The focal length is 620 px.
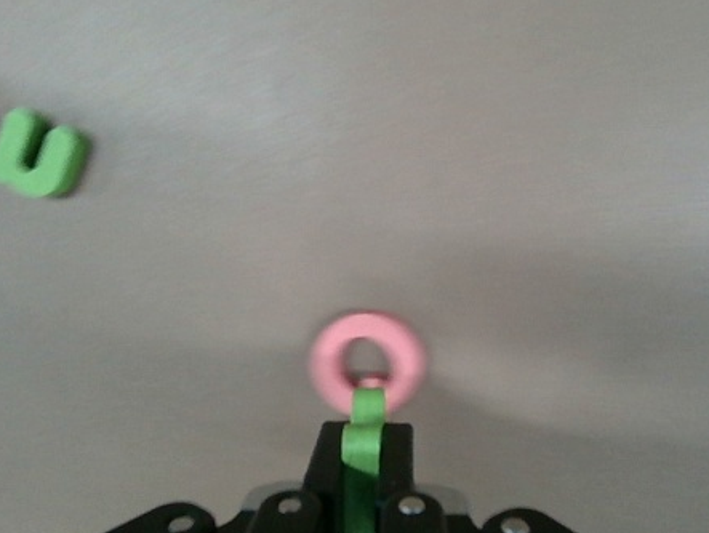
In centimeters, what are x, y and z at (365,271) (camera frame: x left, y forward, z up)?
(-0.4, 19.7, -0.1)

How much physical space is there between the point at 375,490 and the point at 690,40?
157 mm

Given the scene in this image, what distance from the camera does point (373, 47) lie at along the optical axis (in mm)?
188

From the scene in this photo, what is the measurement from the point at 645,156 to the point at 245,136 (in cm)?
12.4

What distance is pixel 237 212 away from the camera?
20.0cm

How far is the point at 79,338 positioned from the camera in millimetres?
212

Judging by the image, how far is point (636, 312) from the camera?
0.620 ft

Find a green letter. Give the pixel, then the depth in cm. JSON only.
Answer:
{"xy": [362, 469], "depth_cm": 14.2}

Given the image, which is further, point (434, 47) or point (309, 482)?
point (434, 47)

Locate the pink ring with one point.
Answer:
(368,352)

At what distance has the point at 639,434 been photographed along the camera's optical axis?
19.4cm

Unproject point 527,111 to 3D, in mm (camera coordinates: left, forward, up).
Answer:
(-53, 185, 48)

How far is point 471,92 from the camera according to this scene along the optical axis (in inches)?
7.34

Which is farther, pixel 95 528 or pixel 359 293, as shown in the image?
pixel 95 528

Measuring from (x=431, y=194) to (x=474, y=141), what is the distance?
21 mm

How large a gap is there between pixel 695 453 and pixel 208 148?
7.23 inches

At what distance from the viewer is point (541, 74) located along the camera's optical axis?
7.21 inches

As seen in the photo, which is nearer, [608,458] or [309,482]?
[309,482]

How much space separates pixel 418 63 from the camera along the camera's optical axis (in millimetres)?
187
